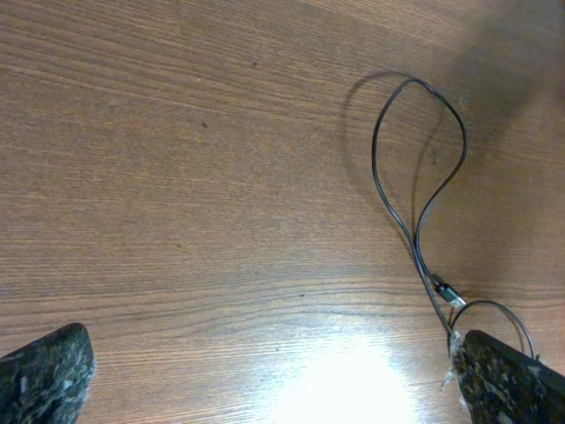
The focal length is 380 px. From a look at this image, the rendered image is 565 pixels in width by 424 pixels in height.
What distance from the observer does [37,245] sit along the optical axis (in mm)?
244

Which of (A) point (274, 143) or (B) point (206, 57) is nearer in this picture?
(B) point (206, 57)

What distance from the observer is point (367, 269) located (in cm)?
35.1

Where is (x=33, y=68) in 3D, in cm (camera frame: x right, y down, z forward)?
(-15.9, -9.2, 24.3)

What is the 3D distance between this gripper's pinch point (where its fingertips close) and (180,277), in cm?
20.1

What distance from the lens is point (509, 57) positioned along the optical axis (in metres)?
0.43

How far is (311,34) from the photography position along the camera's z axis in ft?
1.07

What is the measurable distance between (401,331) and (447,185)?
15.5 centimetres

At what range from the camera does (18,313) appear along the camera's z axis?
0.24 meters

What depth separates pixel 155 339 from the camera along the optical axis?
0.900 feet

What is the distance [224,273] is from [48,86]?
0.17m

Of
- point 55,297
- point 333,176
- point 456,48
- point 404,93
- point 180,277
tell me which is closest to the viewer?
point 55,297

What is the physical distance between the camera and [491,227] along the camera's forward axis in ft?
1.38

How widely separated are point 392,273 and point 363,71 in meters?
0.19

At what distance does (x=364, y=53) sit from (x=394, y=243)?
0.585 feet

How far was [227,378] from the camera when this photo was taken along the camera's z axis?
297 millimetres

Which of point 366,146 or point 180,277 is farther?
point 366,146

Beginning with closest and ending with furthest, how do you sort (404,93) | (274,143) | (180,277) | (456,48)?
(180,277) < (274,143) < (404,93) < (456,48)

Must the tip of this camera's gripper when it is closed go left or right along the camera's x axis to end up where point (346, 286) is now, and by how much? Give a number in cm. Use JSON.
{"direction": "right", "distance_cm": 5.8}

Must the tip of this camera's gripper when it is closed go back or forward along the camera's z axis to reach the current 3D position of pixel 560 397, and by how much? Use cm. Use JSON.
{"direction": "back", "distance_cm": 3.1}

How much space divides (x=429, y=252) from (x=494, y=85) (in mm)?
207

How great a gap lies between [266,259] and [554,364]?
1.362 ft

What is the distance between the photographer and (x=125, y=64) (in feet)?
0.87

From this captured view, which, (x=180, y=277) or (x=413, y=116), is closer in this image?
(x=180, y=277)

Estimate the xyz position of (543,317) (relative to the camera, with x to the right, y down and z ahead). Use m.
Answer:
(0.317, 0.128, 0.458)

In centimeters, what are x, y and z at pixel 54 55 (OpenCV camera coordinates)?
(-14.9, -10.2, 24.8)

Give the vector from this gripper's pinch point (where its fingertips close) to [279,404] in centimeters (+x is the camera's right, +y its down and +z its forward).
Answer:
(-0.2, 12.5, 22.0)
